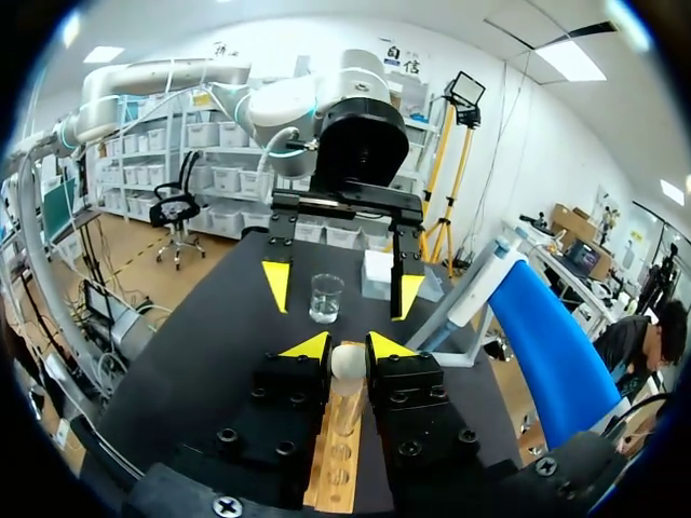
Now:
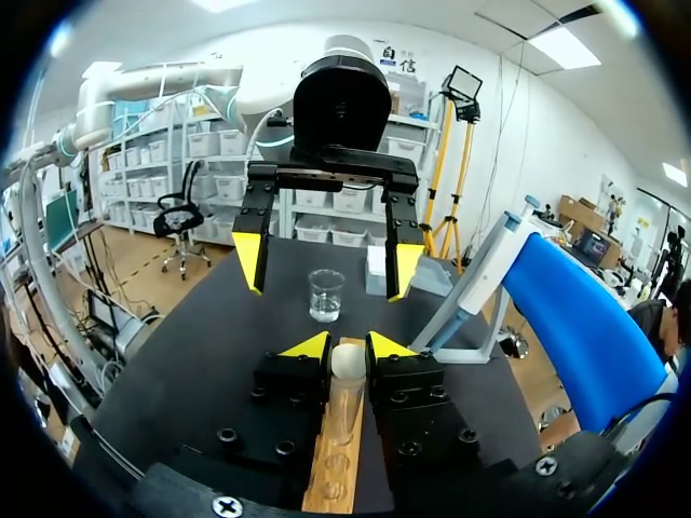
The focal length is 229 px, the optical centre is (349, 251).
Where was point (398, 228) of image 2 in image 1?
[404, 260]
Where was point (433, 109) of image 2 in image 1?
[434, 112]
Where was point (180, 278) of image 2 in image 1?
[175, 269]
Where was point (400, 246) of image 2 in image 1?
[404, 277]
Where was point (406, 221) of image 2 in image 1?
[411, 254]
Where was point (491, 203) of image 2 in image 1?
[485, 207]
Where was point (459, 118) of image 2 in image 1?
[459, 122]
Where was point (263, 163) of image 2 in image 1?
[287, 193]
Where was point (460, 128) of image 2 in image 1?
[459, 133]
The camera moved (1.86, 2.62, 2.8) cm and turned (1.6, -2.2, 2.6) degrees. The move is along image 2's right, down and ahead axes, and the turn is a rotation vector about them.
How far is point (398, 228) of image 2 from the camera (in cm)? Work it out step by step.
Match in image 1: (404, 260)
Lens distortion: small
Corrected for the turn = (404, 260) rotated by (-1.6, 2.2, -2.6) degrees = (414, 264)
Parallax in y = 264 − 228 = 36 px
Pixels from centre = 264 − 251 = 13 px
Depth = (focal length × move down − pixels from centre × move ahead) ÷ parallax = (229 × 2.62 − 13 × 2.8) ÷ 36 = (599.98 − 36.4) ÷ 36 = 563.58 ÷ 36 = 15.7 cm
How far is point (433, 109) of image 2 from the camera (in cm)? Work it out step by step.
Match in image 1: (434, 112)
Lens distortion: too large to triangulate
Depth by eye ≈ 181.3 cm
